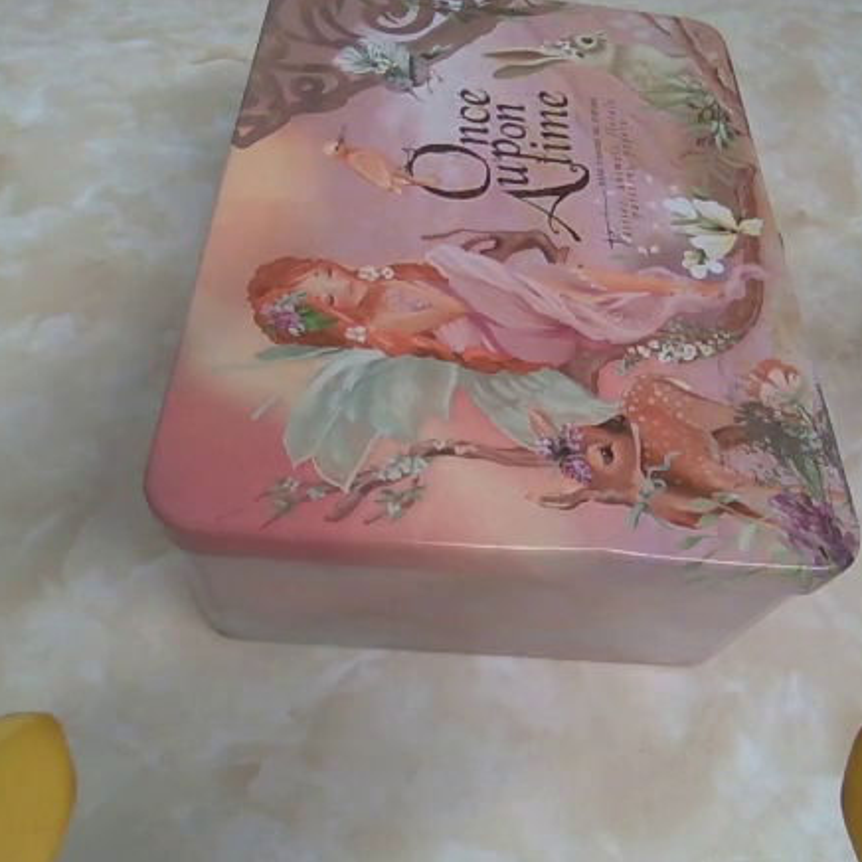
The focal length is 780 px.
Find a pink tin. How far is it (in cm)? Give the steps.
Position in the image: (493, 406)
Edges: (193, 306), (797, 343)
Apparent size = √((797 − 193)² + (343 − 306)²) = 605 px
Actual size ≈ 17.2 cm
Depth = focal length × actual size / apparent size = 780 × 17.2 / 605 = 22.2 cm
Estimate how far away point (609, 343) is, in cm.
22.1
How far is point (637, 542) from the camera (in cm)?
18.7
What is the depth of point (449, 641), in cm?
24.5
